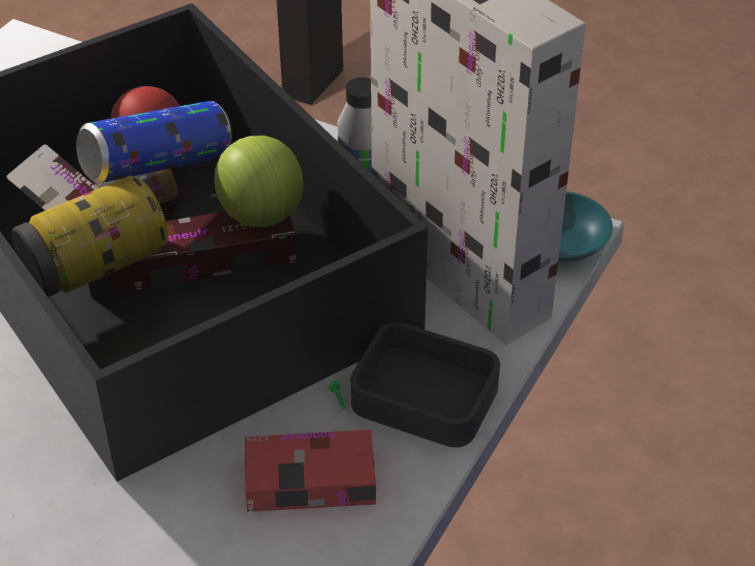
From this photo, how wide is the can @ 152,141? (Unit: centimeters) That'd be about 5 cm.
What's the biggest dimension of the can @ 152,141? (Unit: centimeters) close to 14 cm
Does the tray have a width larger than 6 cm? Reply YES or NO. YES.
